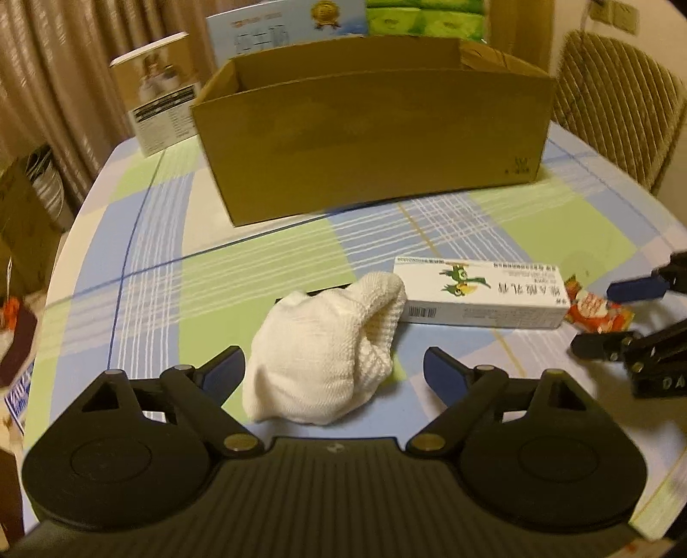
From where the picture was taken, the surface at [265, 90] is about 20.2cm away.
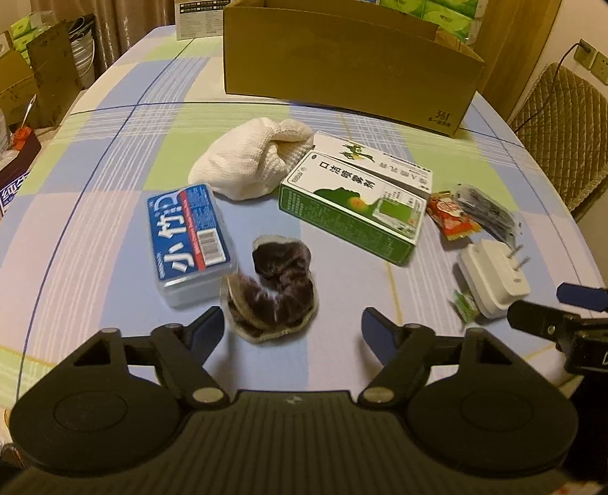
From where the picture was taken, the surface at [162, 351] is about 7.8cm away.
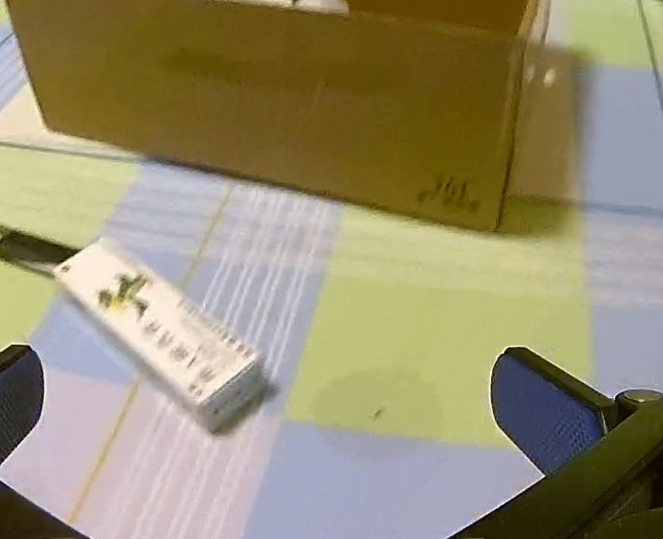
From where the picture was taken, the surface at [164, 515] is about 29.1cm away.
